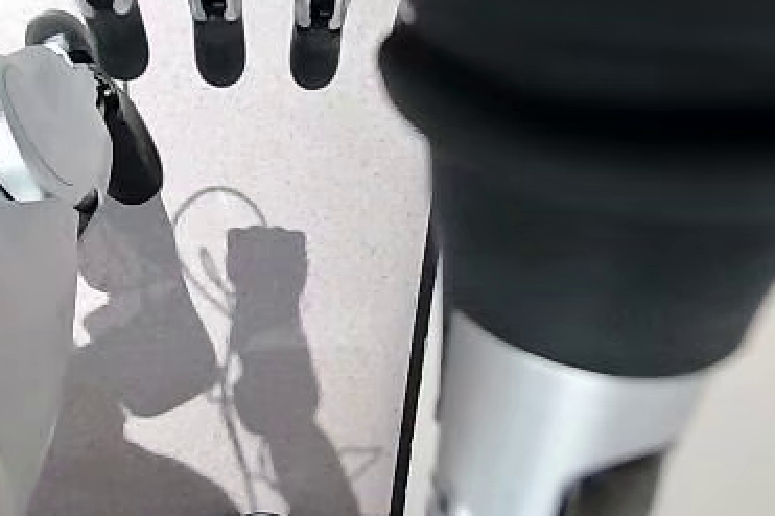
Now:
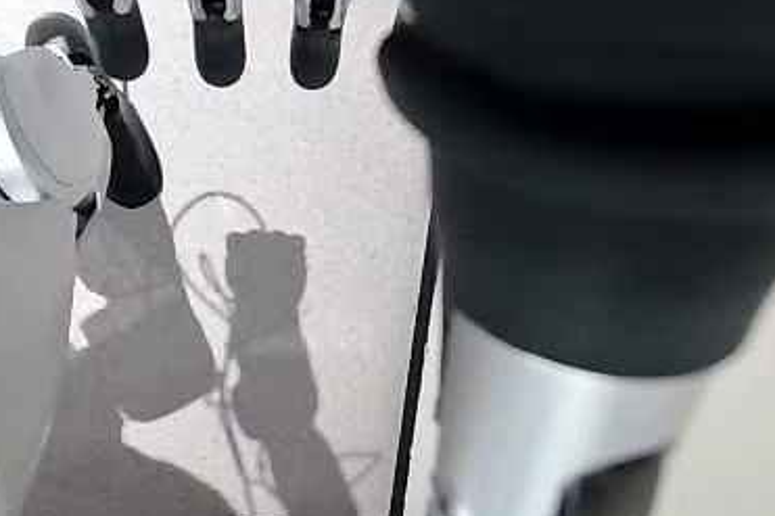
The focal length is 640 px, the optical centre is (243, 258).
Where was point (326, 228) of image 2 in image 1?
[327, 224]
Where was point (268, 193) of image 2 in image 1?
[268, 189]
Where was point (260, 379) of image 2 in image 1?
[261, 374]
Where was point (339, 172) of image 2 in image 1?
[339, 168]
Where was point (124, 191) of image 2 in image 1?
[125, 188]
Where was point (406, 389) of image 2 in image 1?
[406, 385]
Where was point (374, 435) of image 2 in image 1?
[375, 430]
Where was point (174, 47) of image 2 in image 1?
[174, 44]
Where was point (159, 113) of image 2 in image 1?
[159, 110]
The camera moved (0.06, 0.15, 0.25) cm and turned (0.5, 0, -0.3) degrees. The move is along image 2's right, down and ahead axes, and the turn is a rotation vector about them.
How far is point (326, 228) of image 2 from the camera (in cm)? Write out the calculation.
Same point in image 1: (327, 224)
Lens distortion: small
Corrected for the turn = (327, 224) rotated by (-0.5, 0, 0.3) degrees = (327, 230)
Parallax in y = 230 - 228 = 2 px, too small to triangulate
Estimated depth: about 73.8 cm
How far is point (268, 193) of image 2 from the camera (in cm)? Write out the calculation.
Same point in image 1: (268, 189)
Lens distortion: small
Corrected for the turn = (268, 189) rotated by (-0.5, 0, 0.3) degrees = (268, 195)
Parallax in y = 195 - 193 = 2 px, too small to triangulate
Estimated depth: about 71.4 cm
